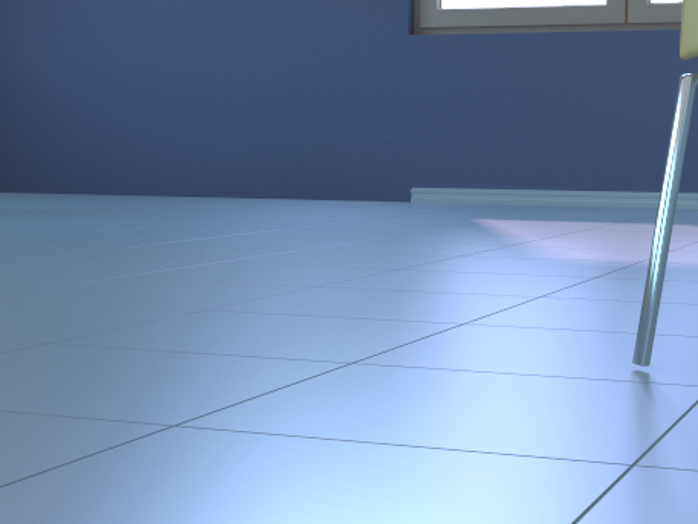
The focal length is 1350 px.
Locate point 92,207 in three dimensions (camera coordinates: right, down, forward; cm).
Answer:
(-95, -21, 518)

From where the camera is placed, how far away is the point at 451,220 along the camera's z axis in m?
4.33

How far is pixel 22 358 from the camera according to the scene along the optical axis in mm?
1525

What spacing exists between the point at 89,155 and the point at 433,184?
1716 millimetres

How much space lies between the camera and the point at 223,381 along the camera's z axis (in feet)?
4.49

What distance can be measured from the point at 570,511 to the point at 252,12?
17.5 ft

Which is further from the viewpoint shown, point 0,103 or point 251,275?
point 0,103

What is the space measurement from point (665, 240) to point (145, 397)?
0.55m

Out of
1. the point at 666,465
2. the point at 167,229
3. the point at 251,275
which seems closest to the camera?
the point at 666,465

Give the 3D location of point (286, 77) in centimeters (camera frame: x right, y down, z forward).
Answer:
(-27, -81, 598)

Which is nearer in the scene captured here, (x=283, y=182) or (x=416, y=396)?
(x=416, y=396)

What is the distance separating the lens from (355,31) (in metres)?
5.83

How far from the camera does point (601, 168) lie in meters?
5.42

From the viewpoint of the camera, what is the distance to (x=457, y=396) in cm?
127

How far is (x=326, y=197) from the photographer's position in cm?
595

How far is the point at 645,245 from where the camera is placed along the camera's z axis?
128 inches

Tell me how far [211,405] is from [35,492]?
1.03 ft

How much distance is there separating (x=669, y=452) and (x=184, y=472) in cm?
36

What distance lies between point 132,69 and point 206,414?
5274 mm

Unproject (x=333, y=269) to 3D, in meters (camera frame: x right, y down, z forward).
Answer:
(-0.03, 0.01, 2.59)

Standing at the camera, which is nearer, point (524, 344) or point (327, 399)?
point (327, 399)

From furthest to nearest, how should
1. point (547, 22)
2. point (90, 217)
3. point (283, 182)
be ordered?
1. point (283, 182)
2. point (547, 22)
3. point (90, 217)

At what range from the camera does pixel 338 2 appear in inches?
230
